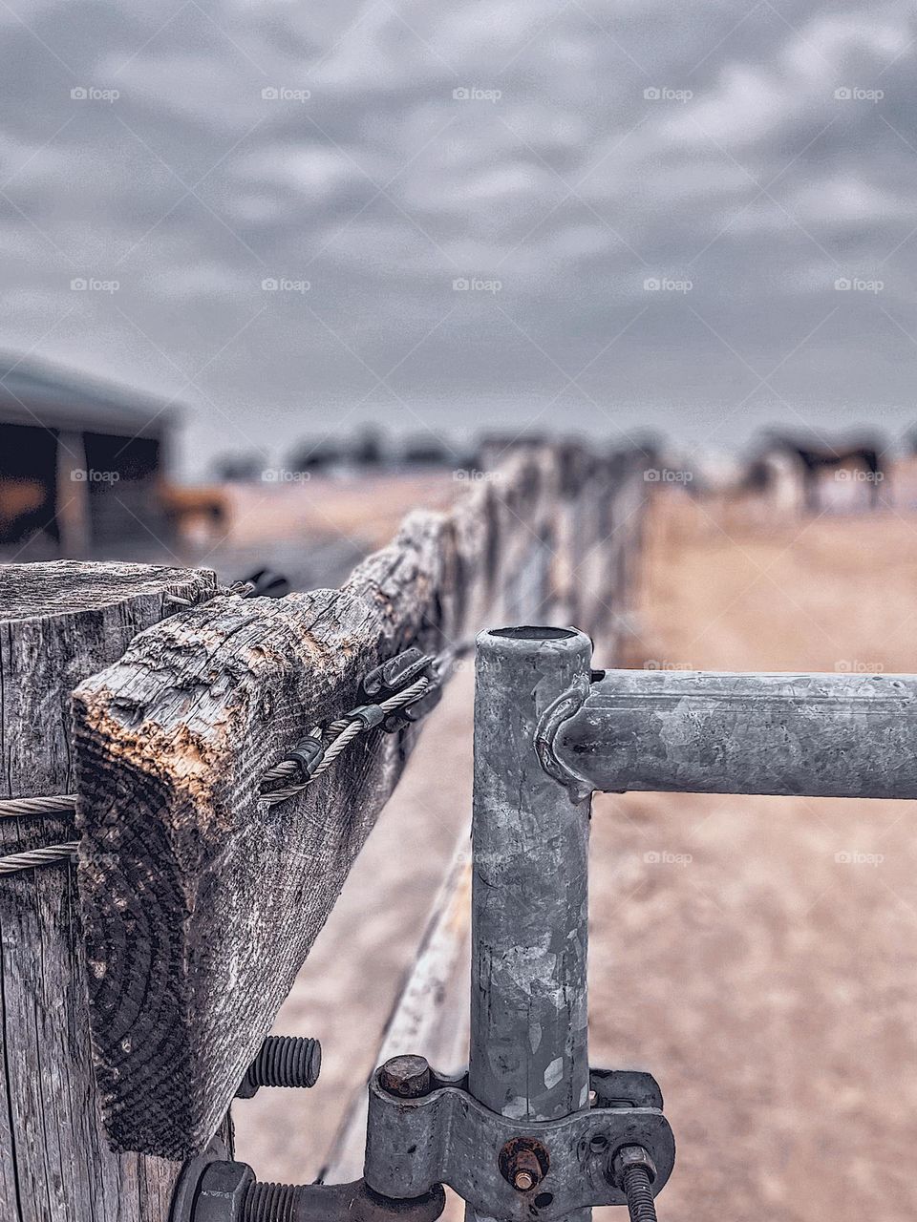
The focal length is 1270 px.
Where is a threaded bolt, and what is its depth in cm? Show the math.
Pixel: (283, 1064)
Edge pixels: (236, 1091), (321, 1048)
Apparent size = √((321 - 236)² + (1091 - 1048)²) = 95 px
Actual size ≈ 3.9 cm
Depth = focal length × actual size / apparent size = 1270 × 3.9 / 95 = 52.1 cm
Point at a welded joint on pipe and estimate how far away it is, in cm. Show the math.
Pixel: (550, 737)
Edge pixels: (563, 693), (575, 802)
Apparent size = √((575 - 563)² + (802 - 693)²) = 110 px
Actual size ≈ 4.0 cm
Depth = focal length × actual size / apparent size = 1270 × 4.0 / 110 = 46.2 cm
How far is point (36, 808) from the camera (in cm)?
41.0
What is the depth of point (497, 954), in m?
0.48
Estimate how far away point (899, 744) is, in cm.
45.5
